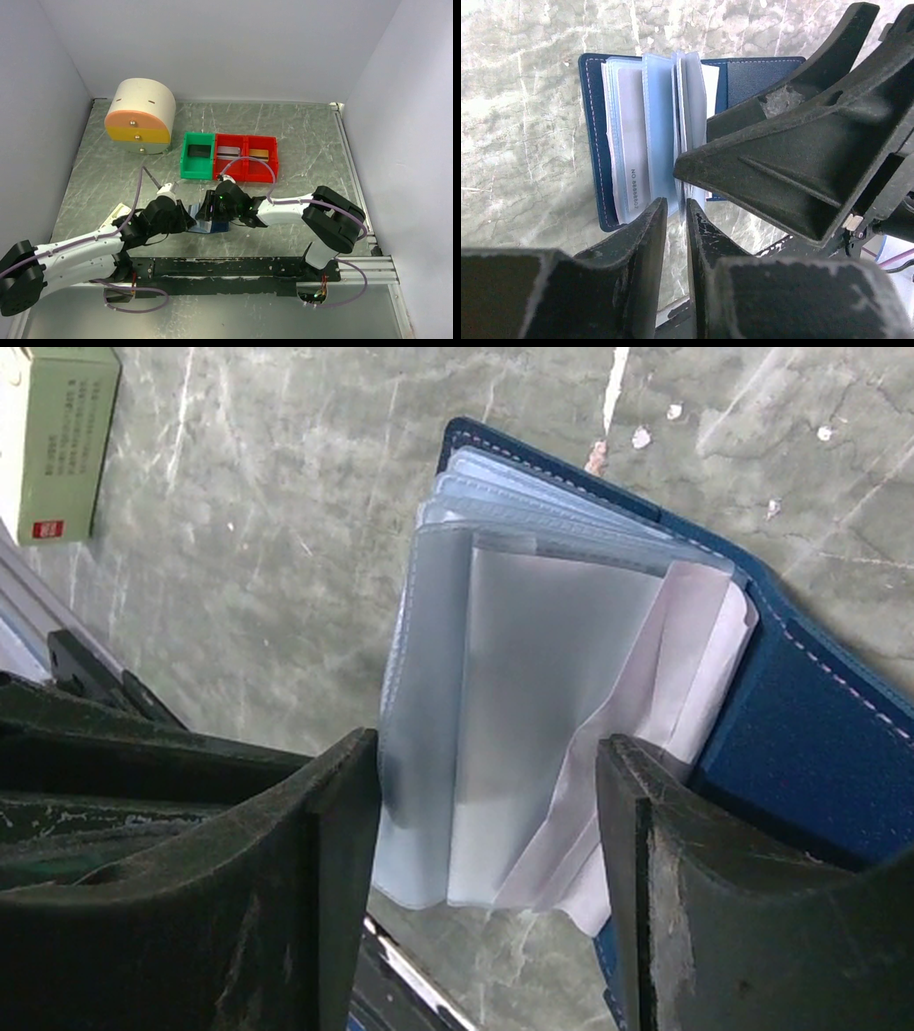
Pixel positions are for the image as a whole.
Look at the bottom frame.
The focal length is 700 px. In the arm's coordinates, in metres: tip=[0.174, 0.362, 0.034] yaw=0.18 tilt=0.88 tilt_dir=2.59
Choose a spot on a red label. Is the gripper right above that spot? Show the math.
Red label: at (48, 528)
Spot straight below the gripper: (506, 740)
Gap right in the picture ≈ -0.299 m
Gap up in the picture ≈ 0.015 m
Picture right, in the arm's axes = (cos(yaw), sin(yaw)) = (cos(0.18), sin(0.18)) = (0.984, 0.179)
Picture up, in the arm's axes = (-sin(yaw), cos(yaw)) = (-0.179, 0.984)
Move = gap right · picture right + gap up · picture up = -0.299 · (0.984, 0.179) + 0.015 · (-0.179, 0.984) = (-0.297, -0.039) m
Target = tip + move = (0.174, 0.362) + (-0.297, -0.039) = (-0.123, 0.323) m
Distance to move = √((-0.297)² + (-0.039)²) = 0.300 m
Lined up (within 0.02 m)? 0.300 ≥ 0.02, so no
